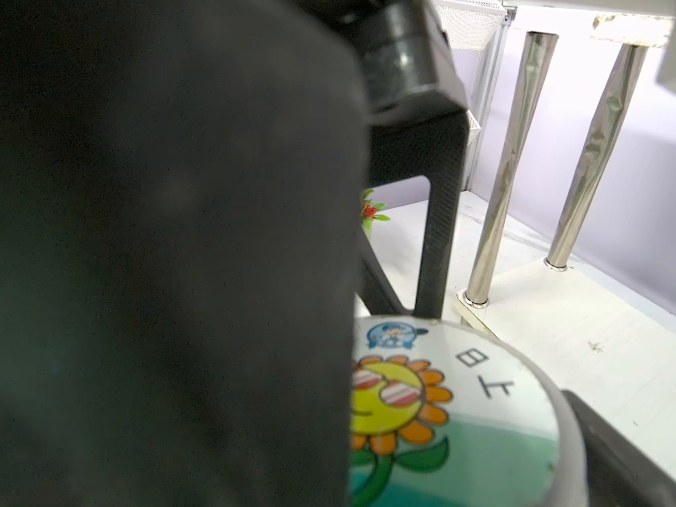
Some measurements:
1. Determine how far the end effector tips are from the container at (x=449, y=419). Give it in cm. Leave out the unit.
2.9
